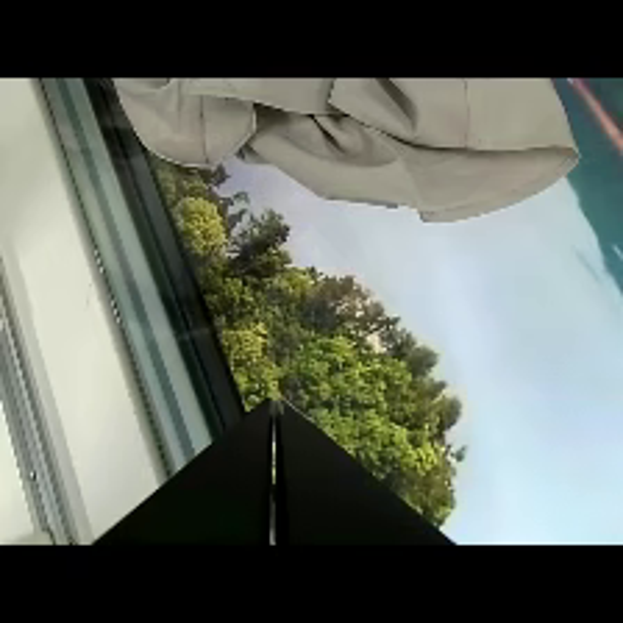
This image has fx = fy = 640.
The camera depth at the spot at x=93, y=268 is 19.9 inches.
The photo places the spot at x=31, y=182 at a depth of 21.8 inches.
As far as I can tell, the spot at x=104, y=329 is 19.3 inches from the camera.
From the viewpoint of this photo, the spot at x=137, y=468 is 18.0 inches away.
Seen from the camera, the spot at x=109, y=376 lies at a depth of 18.9 inches.
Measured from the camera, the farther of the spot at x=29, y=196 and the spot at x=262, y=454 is the spot at x=29, y=196.
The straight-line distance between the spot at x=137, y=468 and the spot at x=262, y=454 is 13.2 inches.
